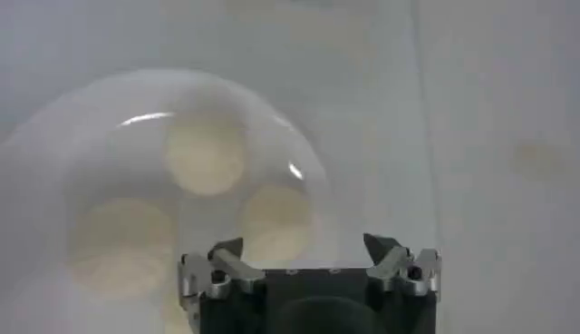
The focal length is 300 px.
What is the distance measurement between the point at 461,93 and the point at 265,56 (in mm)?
296

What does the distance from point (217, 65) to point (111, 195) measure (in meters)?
0.171

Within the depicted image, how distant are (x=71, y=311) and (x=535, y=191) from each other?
49.3 centimetres

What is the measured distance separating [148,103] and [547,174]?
1.456ft

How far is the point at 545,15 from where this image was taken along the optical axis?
348mm

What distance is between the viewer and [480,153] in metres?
0.411

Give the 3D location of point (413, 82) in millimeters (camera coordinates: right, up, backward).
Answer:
(200, 146, -483)

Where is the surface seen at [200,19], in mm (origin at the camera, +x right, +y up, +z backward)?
(-100, 166, -322)

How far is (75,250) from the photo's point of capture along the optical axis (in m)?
0.237

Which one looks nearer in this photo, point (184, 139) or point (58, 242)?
point (58, 242)

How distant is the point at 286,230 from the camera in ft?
1.077

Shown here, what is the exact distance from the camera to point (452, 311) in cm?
44.7

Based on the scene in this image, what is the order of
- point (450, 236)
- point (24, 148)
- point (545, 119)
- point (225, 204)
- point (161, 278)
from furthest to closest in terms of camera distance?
1. point (450, 236)
2. point (545, 119)
3. point (225, 204)
4. point (161, 278)
5. point (24, 148)

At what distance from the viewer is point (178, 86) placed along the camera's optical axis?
0.280 metres

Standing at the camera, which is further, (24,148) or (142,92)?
(142,92)

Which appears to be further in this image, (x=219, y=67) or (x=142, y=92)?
(x=219, y=67)

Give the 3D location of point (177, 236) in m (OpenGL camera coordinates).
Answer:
(-0.108, -0.061, -0.276)

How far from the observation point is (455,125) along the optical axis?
1.453 ft

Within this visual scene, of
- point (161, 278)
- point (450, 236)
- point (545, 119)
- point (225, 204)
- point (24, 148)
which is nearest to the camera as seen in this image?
point (24, 148)

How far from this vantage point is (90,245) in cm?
24.3

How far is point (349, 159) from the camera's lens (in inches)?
15.61

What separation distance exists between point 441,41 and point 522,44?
0.119m

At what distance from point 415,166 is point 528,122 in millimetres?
150
